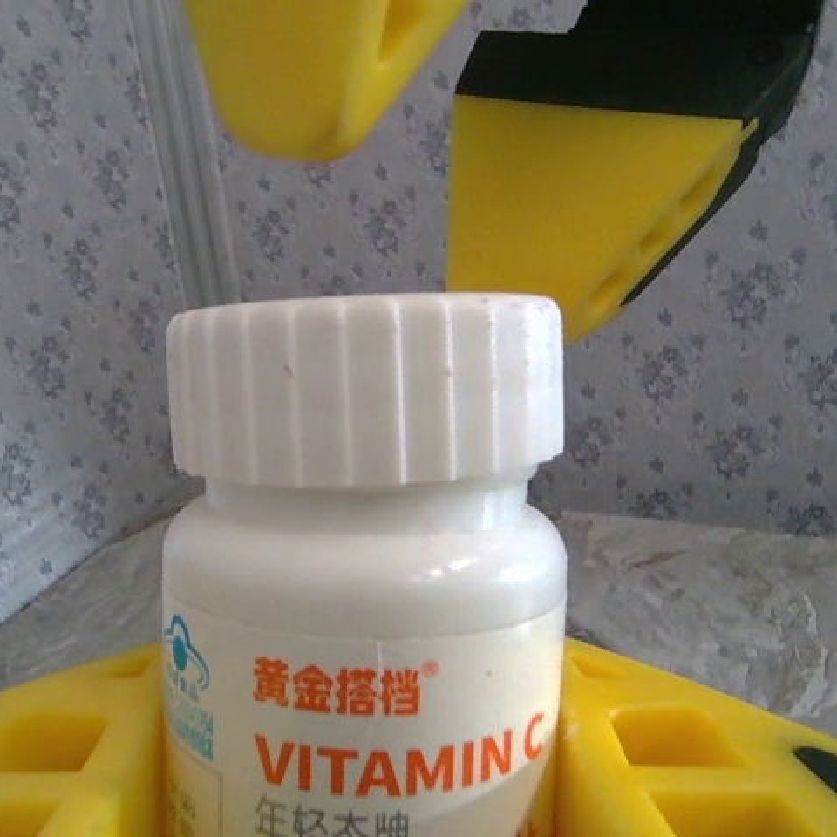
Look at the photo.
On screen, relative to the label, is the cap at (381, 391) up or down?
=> up
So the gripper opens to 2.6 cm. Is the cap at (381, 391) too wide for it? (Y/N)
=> N
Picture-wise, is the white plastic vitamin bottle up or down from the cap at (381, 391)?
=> down
